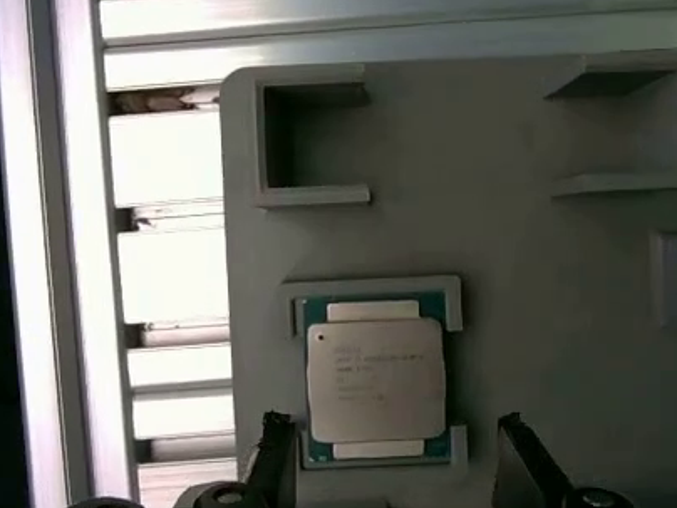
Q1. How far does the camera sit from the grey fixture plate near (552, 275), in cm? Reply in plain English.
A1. The grey fixture plate near (552, 275) has a depth from the camera of 22.0 centimetres.

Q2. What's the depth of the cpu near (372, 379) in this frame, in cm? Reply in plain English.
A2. The camera is separated from the cpu near (372, 379) by 20.8 centimetres.

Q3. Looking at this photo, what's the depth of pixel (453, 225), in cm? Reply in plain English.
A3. Pixel (453, 225) appears at a camera distance of 22.0 centimetres.

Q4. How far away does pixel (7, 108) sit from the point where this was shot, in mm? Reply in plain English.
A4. Pixel (7, 108) has a depth from the camera of 226 millimetres.

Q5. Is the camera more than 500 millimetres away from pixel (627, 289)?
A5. No

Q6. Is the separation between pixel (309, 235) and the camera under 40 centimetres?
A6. Yes

